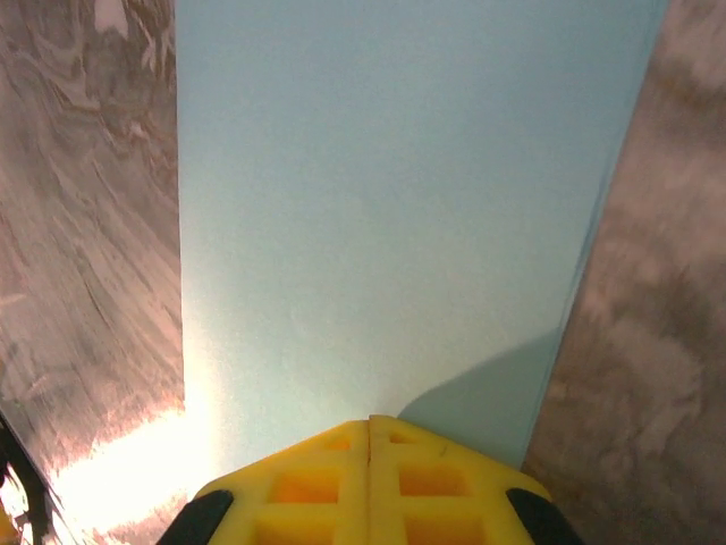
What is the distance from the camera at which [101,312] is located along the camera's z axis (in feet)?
0.599

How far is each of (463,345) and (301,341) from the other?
4.3 centimetres

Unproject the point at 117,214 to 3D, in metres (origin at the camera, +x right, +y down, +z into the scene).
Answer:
(-0.087, -0.021, 0.156)

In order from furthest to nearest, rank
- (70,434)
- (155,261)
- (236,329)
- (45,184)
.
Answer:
(70,434) → (45,184) → (155,261) → (236,329)

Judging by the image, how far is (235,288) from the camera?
0.389ft

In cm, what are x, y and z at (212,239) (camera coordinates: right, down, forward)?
(-4.2, -0.9, 12.1)

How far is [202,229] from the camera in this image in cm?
12.3

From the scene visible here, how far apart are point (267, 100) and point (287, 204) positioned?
0.077 feet

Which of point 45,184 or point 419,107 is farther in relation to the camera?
point 45,184

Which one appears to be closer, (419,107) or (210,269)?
(419,107)

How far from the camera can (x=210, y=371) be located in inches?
5.34

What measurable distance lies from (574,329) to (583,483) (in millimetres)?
25

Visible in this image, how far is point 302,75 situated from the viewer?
0.090m

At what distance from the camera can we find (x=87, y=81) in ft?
0.495

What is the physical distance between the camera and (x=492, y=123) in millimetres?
68

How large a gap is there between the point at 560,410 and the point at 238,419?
0.094 m

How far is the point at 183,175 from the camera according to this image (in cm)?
12.4

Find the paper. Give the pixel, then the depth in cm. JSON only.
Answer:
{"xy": [397, 193], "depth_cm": 8.1}
